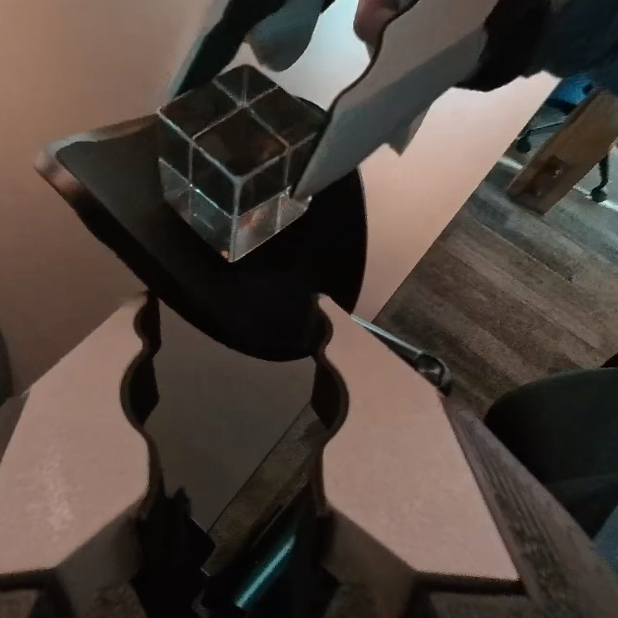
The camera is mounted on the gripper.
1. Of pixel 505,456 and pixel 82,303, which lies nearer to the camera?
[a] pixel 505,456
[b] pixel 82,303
[a]
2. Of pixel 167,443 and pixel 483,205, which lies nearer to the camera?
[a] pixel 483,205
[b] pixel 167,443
[b]
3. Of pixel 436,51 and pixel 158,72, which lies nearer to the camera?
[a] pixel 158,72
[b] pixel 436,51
[b]
